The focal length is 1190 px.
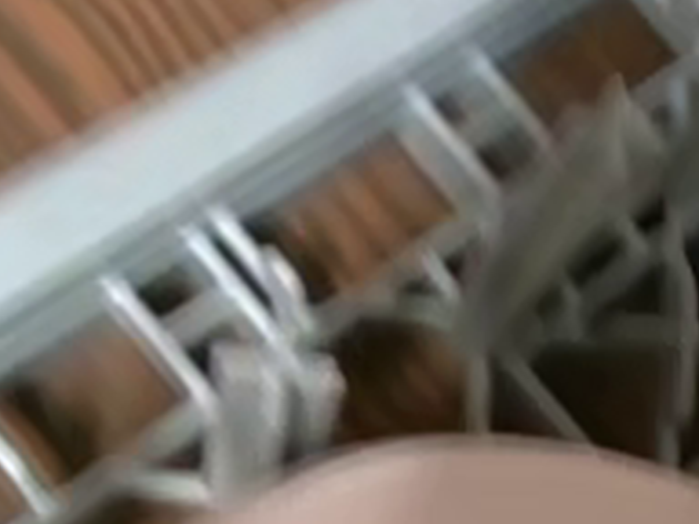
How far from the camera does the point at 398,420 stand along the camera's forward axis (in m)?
0.23

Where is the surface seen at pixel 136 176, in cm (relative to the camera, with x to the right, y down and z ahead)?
(-3.4, -1.4, 21.4)

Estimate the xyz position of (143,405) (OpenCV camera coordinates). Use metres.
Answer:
(-0.036, 0.026, 0.224)

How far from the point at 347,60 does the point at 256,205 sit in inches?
1.25

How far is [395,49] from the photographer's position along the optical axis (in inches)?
9.14

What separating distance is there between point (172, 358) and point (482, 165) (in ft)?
0.23

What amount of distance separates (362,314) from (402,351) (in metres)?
0.01

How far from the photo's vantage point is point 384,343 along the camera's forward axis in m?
0.23

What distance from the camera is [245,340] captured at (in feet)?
0.73

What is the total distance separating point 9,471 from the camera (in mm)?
206

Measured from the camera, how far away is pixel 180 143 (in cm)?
21.8

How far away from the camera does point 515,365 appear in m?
0.22

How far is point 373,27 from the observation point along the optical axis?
9.15 inches

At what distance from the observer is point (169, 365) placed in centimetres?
22.0

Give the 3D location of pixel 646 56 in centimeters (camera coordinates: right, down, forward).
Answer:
(6.5, -4.5, 25.9)

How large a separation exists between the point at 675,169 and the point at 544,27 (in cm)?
4.4
